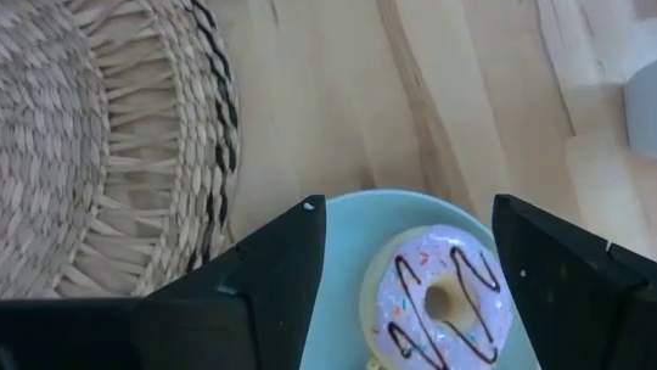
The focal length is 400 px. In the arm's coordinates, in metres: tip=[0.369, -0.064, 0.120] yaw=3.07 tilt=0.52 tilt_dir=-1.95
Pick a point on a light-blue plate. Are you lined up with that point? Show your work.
Light-blue plate: pixel (347, 241)
Spot straight below the gripper: (364, 209)
Error right in the image: about -0.008 m
Error up in the image: about -0.019 m
Image right, in the arm's axes = (cos(yaw), sin(yaw)) = (cos(3.07), sin(3.07)) = (-0.997, 0.072)
Image up, in the arm's axes = (-sin(yaw), cos(yaw)) = (-0.072, -0.997)
Move = error right * image right + error up * image up = -0.008 * (-0.997, 0.072) + (-0.019) * (-0.072, -0.997) = (0.009, 0.018) m
Target = tip + move = (0.369, -0.064) + (0.009, 0.018) = (0.378, -0.046) m
Length of the move = sqrt(0.009^2 + 0.018^2) = 0.02012 m
Lined up (within 0.02 m)? 0.02012 >= 0.02, so no
